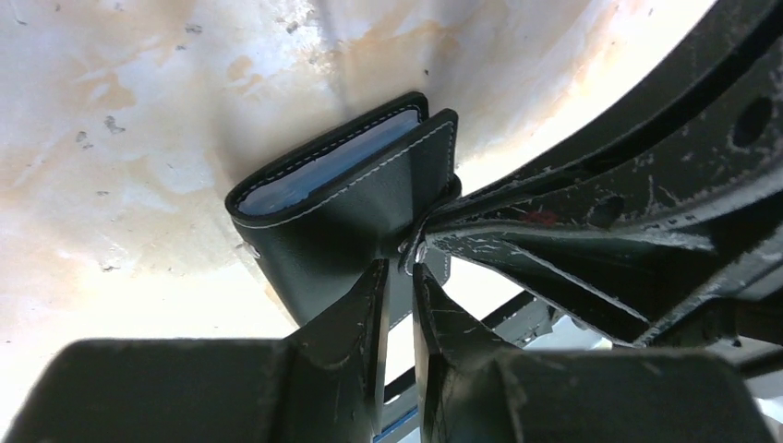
<question>Tell me how far the end effector's fingertips are from the card holder at (343, 211). Reply in plain English.</question>
<answer>From the end effector fingertips to the card holder at (343, 211) it is 36 mm.</answer>
